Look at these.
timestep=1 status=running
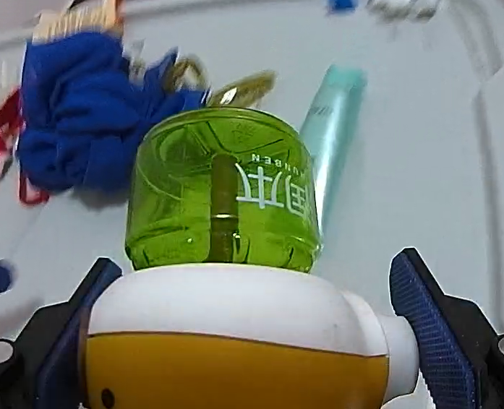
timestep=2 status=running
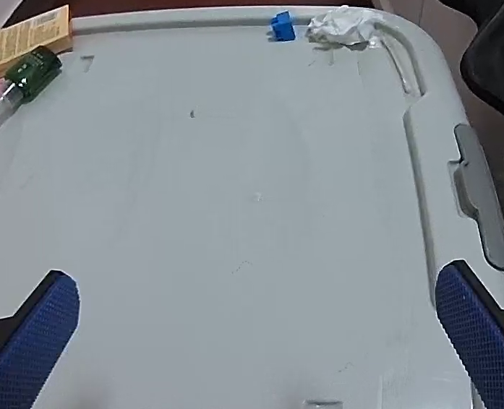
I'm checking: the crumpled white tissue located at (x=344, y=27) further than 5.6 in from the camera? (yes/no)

yes

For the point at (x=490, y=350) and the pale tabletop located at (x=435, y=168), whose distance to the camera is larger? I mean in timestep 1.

pale tabletop located at (x=435, y=168)

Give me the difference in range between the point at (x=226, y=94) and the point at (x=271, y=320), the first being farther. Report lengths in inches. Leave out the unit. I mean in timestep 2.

4.3

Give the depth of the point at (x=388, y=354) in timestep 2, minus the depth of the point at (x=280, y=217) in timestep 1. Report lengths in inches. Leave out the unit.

4.9

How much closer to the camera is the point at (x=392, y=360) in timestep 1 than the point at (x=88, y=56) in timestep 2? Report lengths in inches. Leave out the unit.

12.3

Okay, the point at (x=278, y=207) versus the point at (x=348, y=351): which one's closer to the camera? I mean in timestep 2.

point at (x=348, y=351)

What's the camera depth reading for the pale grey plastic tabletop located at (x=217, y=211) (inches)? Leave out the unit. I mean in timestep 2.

11.2

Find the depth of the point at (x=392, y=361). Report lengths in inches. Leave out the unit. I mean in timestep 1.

3.4

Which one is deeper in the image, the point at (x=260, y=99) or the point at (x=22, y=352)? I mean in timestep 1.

point at (x=260, y=99)

